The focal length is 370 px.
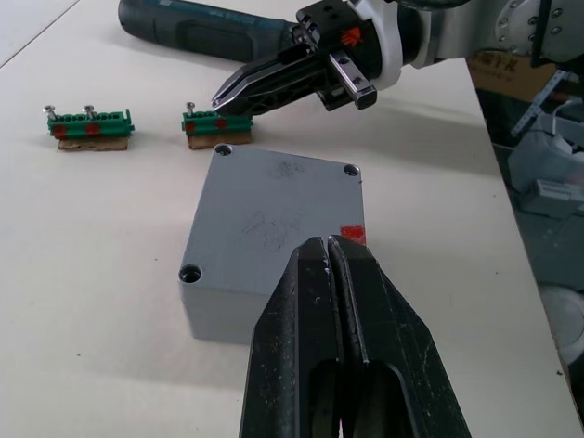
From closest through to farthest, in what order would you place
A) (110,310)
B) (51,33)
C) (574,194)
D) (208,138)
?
(110,310) → (208,138) → (51,33) → (574,194)

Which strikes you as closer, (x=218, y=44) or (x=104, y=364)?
(x=104, y=364)

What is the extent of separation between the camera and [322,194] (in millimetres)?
160

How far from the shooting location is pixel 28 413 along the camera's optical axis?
14.6 centimetres

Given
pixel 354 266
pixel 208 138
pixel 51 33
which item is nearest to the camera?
pixel 354 266

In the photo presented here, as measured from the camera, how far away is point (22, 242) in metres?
0.191

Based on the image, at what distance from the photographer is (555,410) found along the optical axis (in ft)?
0.561

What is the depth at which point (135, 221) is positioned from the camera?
209 millimetres

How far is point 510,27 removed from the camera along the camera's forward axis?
23.3 centimetres

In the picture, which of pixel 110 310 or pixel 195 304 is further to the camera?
pixel 110 310

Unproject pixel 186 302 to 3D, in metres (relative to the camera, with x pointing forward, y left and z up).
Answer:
(0.140, 0.041, -0.032)

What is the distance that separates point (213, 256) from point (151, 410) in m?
0.075

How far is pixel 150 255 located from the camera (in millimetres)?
197

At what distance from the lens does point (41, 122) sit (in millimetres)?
244

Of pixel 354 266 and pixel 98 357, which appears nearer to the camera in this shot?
pixel 354 266

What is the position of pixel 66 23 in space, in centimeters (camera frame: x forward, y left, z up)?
(31.6, 19.8, 17.2)

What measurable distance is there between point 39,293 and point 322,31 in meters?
0.209

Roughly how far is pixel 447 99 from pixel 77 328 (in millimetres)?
328

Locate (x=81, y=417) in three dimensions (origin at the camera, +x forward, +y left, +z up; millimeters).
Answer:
(148, 87, -81)

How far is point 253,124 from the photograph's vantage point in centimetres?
27.1

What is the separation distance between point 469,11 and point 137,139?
0.231 m
